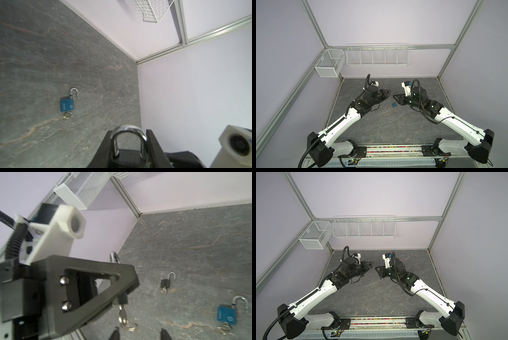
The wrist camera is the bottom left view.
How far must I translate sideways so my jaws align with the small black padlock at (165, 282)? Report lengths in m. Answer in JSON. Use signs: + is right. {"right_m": 0.097}
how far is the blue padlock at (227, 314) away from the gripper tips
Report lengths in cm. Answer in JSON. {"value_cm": 30.3}
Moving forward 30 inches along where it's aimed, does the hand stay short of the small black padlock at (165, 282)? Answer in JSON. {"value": false}
